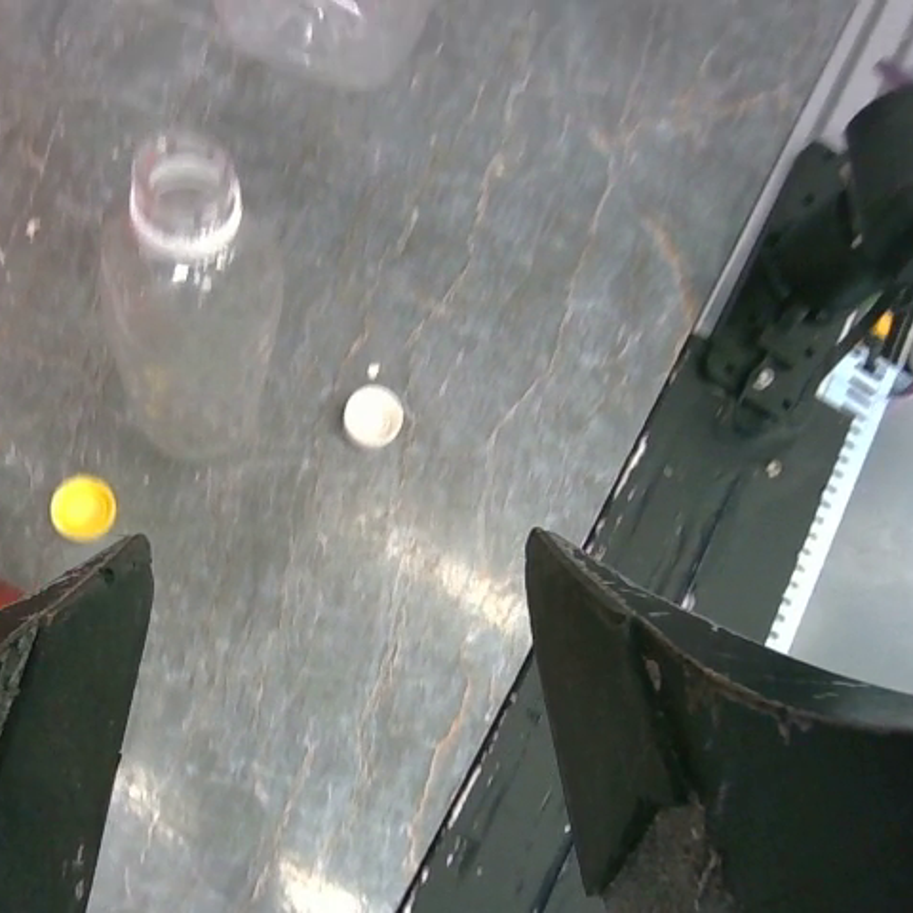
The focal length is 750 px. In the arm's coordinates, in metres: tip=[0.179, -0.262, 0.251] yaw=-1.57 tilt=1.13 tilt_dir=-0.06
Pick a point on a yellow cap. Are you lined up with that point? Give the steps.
Yellow cap: pixel (84, 503)
Going straight down, the gripper lands at: (285, 620)
Gap right in the image ≈ -0.101 m
Gap up in the image ≈ 0.056 m
Image right, in the arm's axes = (cos(yaw), sin(yaw)) = (cos(-1.57), sin(-1.57)) = (0.001, -1.000)
Image up, in the arm's axes = (-sin(yaw), cos(yaw)) = (1.000, 0.001)
Move = gap right * image right + gap up * image up = -0.101 * (0.001, -1.000) + 0.056 * (1.000, 0.001) = (0.056, 0.101) m
New position = tip + move = (0.179, -0.262) + (0.056, 0.101) = (0.235, -0.161) m
Length of the move = sqrt(0.056^2 + 0.101^2) = 0.115 m
Lined up (within 0.02 m)? 0.115 >= 0.02, so no
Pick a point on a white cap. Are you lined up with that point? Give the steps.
White cap: pixel (371, 409)
Going straight down, the gripper lands at: (285, 620)
Gap right in the image ≈ 0.044 m
Gap up in the image ≈ 0.110 m
Image right, in the arm's axes = (cos(yaw), sin(yaw)) = (cos(-1.57), sin(-1.57)) = (0.001, -1.000)
Image up, in the arm's axes = (-sin(yaw), cos(yaw)) = (1.000, 0.001)
Move = gap right * image right + gap up * image up = 0.044 * (0.001, -1.000) + 0.110 * (1.000, 0.001) = (0.110, -0.044) m
New position = tip + move = (0.179, -0.262) + (0.110, -0.044) = (0.289, -0.306) m
Length of the move = sqrt(0.110^2 + (-0.044)^2) = 0.118 m
Lined up (within 0.02 m)? 0.118 >= 0.02, so no
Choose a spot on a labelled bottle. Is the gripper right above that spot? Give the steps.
Labelled bottle: pixel (347, 42)
Going straight down, the gripper lands at: (285, 620)
Gap right in the image ≈ 0.032 m
Gap up in the image ≈ 0.355 m
Image right, in the arm's axes = (cos(yaw), sin(yaw)) = (cos(-1.57), sin(-1.57)) = (0.001, -1.000)
Image up, in the arm's axes = (-sin(yaw), cos(yaw)) = (1.000, 0.001)
Move = gap right * image right + gap up * image up = 0.032 * (0.001, -1.000) + 0.355 * (1.000, 0.001) = (0.355, -0.032) m
New position = tip + move = (0.179, -0.262) + (0.355, -0.032) = (0.534, -0.294) m
Length of the move = sqrt(0.355^2 + (-0.032)^2) = 0.356 m
Lined up (within 0.02 m)? 0.356 >= 0.02, so no
